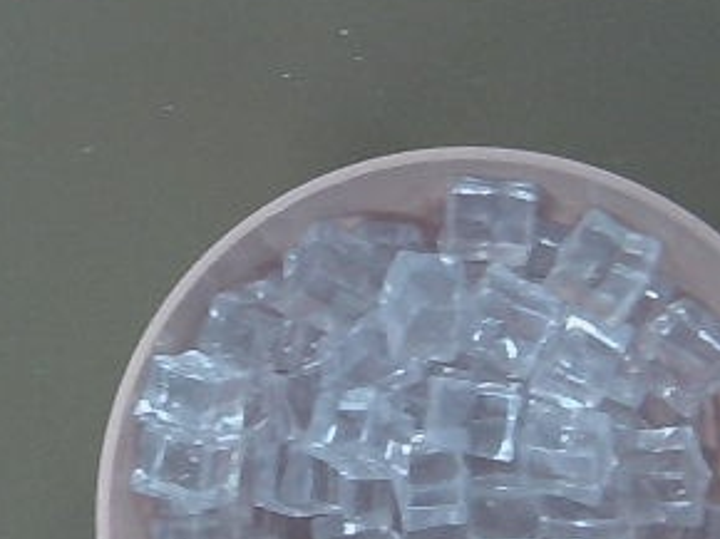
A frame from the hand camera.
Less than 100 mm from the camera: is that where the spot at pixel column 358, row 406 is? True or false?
False
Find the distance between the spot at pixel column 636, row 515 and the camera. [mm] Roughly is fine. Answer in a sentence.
Along the camera's viewing axis, the spot at pixel column 636, row 515 is 343 mm out.
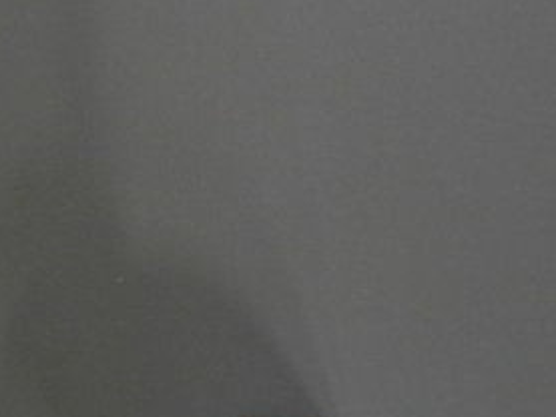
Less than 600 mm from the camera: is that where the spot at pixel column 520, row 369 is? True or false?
True
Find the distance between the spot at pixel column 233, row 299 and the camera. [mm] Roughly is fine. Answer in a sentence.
Along the camera's viewing axis, the spot at pixel column 233, row 299 is 259 mm out.
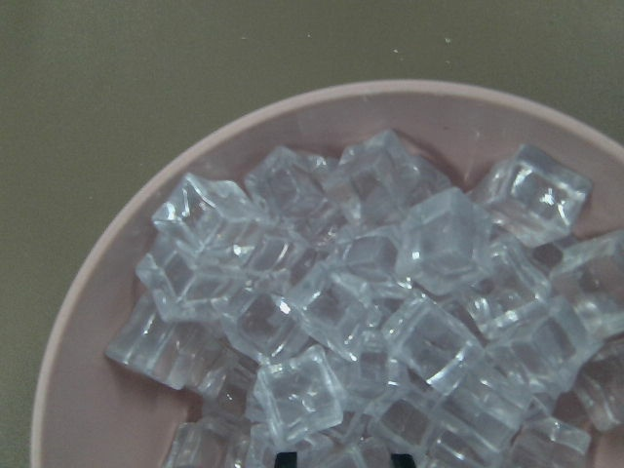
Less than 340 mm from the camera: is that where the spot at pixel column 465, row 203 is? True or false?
True
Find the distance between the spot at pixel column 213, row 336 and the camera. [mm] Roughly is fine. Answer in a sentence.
Along the camera's viewing axis, the spot at pixel column 213, row 336 is 159 mm out.
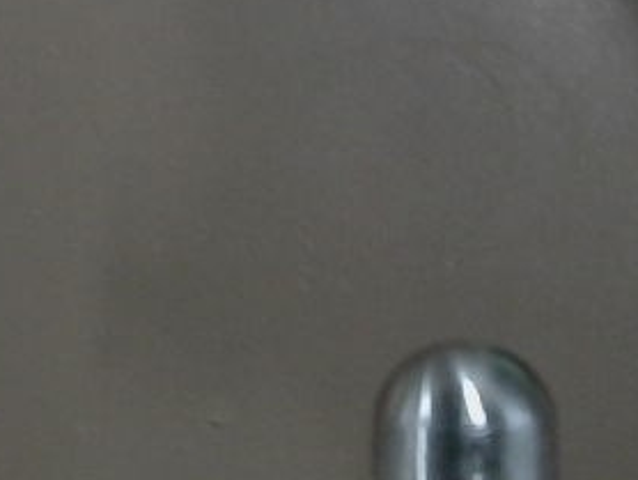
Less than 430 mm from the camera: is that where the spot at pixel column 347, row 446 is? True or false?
True
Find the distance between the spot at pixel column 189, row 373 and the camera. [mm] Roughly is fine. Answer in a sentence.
Along the camera's viewing axis, the spot at pixel column 189, row 373 is 273 mm out.
